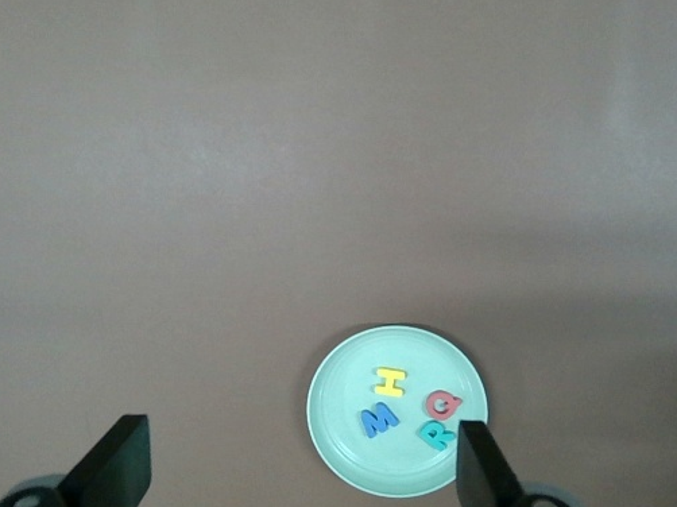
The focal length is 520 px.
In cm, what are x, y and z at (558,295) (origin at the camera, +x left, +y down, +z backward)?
(-24.5, 4.7, -58.0)

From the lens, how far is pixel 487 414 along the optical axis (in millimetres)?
599

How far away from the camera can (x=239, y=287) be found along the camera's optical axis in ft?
1.966

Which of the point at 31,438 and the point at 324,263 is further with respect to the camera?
the point at 31,438

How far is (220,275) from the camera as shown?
1.964 ft

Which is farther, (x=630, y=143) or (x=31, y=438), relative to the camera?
(x=31, y=438)

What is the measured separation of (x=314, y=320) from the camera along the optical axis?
1.963 feet

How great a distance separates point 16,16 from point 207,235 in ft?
1.066

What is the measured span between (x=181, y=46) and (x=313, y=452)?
48.7cm

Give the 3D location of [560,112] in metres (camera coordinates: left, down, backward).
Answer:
(-0.239, -0.152, -0.558)

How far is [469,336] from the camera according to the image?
590 millimetres

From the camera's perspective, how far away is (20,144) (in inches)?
23.43

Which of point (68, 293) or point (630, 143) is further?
point (68, 293)

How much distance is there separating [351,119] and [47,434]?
0.524 m

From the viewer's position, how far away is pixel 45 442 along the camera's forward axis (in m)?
0.634

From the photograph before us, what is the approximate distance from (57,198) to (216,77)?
23.3 centimetres

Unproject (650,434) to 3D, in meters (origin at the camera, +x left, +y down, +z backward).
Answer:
(-0.354, 0.206, -0.591)

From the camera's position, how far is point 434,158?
571mm

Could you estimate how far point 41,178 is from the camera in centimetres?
59.8

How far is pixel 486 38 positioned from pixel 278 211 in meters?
0.291

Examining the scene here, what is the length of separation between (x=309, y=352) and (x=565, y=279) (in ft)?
0.978
